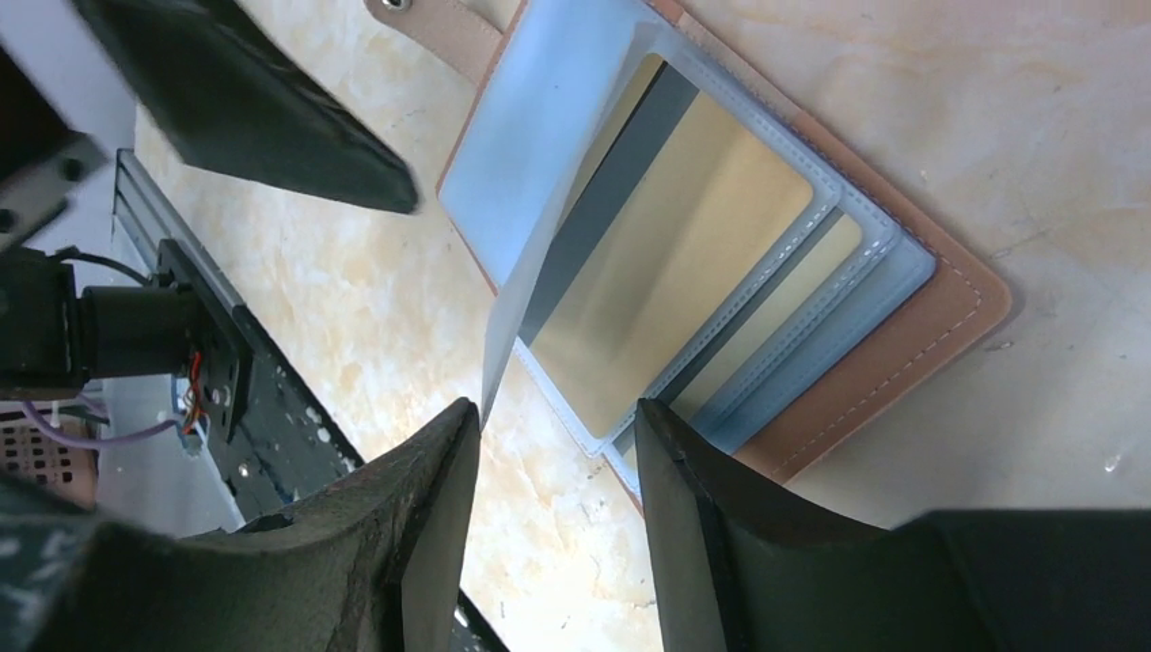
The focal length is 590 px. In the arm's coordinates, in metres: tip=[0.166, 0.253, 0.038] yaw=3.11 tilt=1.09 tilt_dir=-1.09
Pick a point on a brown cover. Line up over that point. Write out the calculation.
Brown cover: pixel (961, 304)
Where the gripper would land: (602, 405)
Offset right in the image ≈ 0.082 m
Offset up in the image ≈ 0.026 m
Image right, in the arm's axes = (cos(yaw), sin(yaw)) = (cos(3.11), sin(3.11)) = (-1.000, 0.032)
Image up, in the arm's axes = (-sin(yaw), cos(yaw)) = (-0.032, -1.000)
Move = offset right × image right + offset up × image up = 0.082 × (-1.000, 0.032) + 0.026 × (-0.032, -1.000) = (-0.083, -0.023) m
Target = tip + move = (0.166, 0.253) + (-0.083, -0.023) = (0.083, 0.230) m
Distance to move = √((-0.083)² + (-0.023)²) = 0.086 m
Lined up before the move (within 0.02 m)? 0.086 ≥ 0.02, so no
